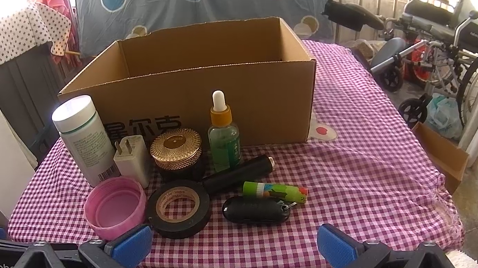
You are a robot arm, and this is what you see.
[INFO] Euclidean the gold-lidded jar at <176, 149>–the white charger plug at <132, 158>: 49 mm
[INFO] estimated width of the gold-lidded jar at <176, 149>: 54 mm
